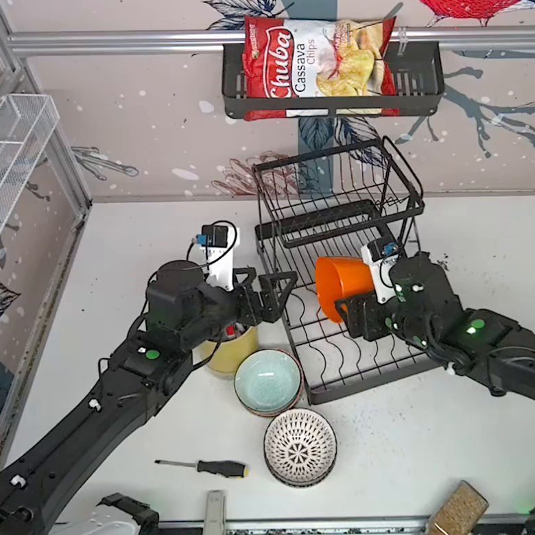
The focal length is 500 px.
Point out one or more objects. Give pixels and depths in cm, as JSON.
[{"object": "white red patterned bowl", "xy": [295, 441], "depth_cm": 81.7}]
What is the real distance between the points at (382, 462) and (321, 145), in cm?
68.9
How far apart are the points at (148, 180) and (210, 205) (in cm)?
16.5
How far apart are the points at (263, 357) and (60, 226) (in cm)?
63.5
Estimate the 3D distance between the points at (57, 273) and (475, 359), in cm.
95.9
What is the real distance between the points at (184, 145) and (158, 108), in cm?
10.5
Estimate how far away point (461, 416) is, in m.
0.886
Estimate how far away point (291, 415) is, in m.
0.812
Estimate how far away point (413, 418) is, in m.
0.887
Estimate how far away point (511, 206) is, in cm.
120.5
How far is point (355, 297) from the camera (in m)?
0.734
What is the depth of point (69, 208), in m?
1.249
